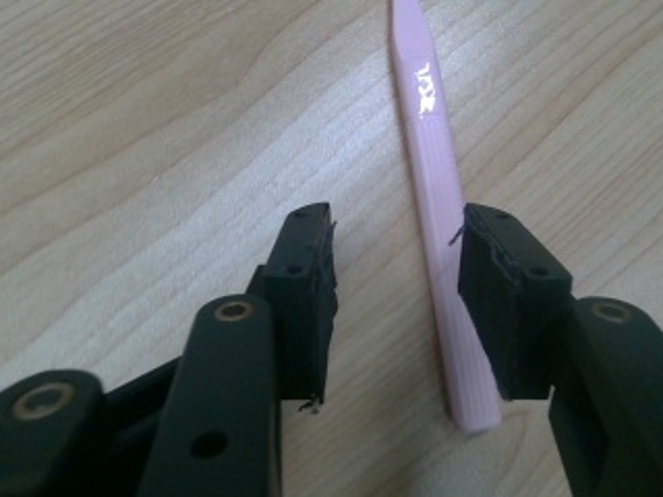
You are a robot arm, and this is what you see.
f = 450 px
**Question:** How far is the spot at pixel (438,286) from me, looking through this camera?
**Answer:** 5.0 in

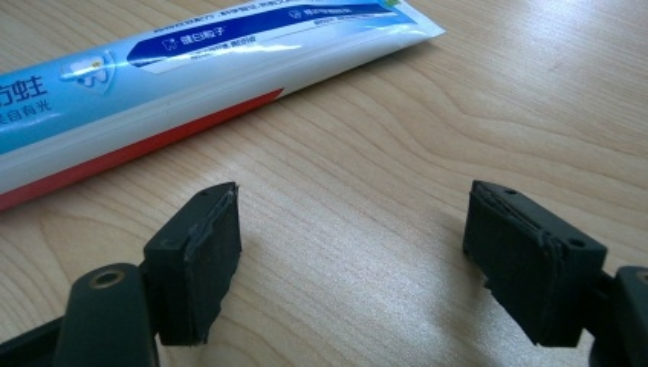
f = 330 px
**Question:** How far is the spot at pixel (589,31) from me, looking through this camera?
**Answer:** 6.1 in

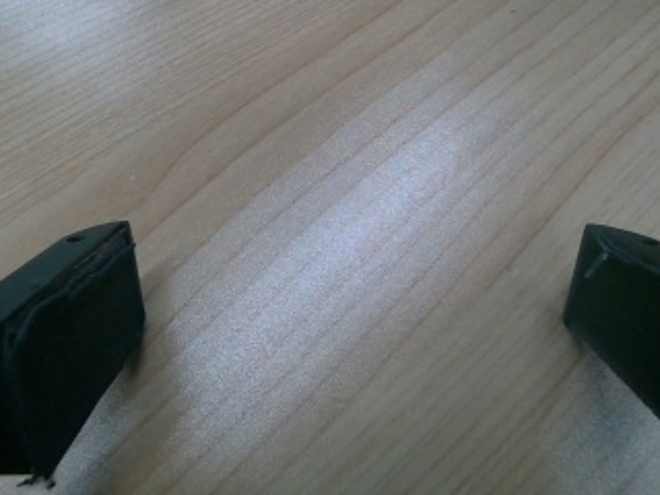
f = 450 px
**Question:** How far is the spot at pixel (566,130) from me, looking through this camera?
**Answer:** 4.8 in

